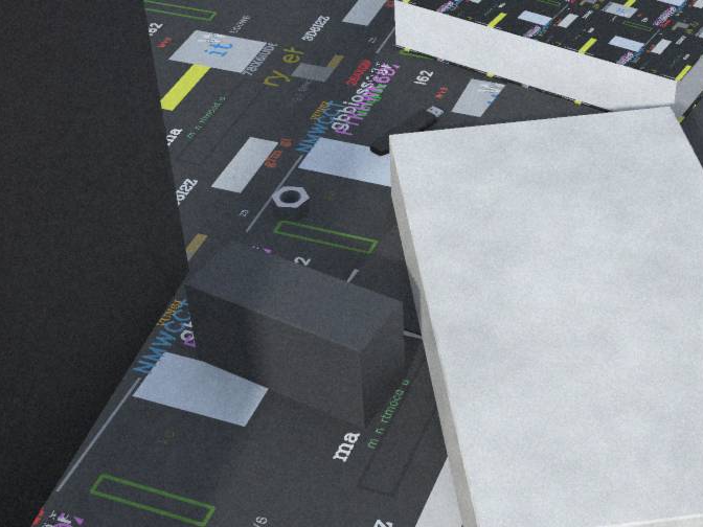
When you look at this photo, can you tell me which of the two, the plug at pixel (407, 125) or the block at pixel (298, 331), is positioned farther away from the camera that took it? the plug
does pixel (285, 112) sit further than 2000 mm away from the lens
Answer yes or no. no
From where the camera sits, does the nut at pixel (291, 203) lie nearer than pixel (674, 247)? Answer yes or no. no
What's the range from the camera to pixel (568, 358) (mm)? approximately 513 mm
